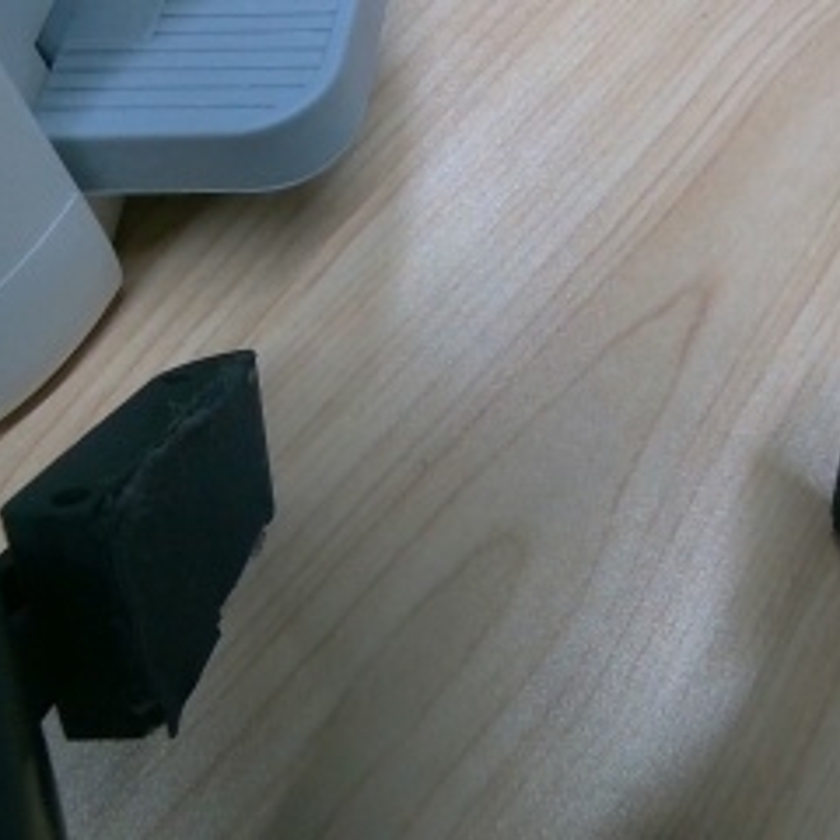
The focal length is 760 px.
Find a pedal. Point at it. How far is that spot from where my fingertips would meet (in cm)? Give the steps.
Where the fingertips would meet: pixel (572, 433), depth: about 11.2 cm
Pedal: pixel (201, 85), depth: about 9.4 cm
Ahead = object depth - fingertip depth = 9.4 - 11.2 = -1.8 cm
Right of the fingertips: about -4.8 cm
Down from the fingertips: about -4.4 cm
Straight-line distance = sqrt(ahead^2 + right^2 + down^2) = sqrt((-1.8)^2 + (-4.8)^2 + (-4.4)^2) = 6.8 cm
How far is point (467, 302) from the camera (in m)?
0.117
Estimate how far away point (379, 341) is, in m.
0.114
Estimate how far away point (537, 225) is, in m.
0.123
